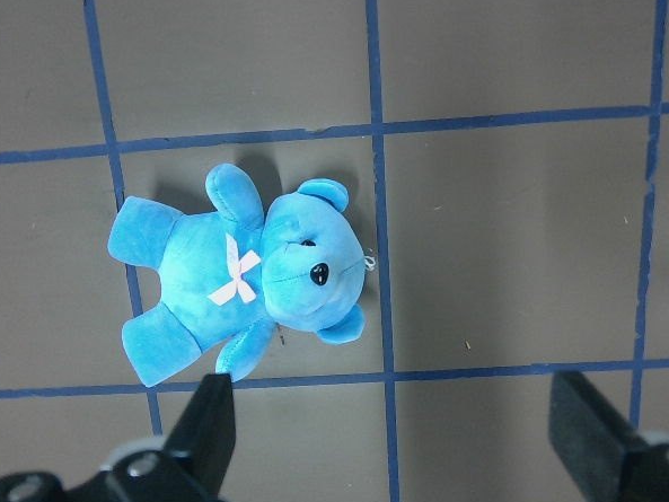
Depth estimate for the bear at pixel (244,269), please.
Answer:
approximately 16.7 inches
Depth estimate for the spot at (405,109), please.
Answer:
approximately 17.8 inches
Depth estimate for the spot at (416,384), please.
Answer:
approximately 19.4 inches
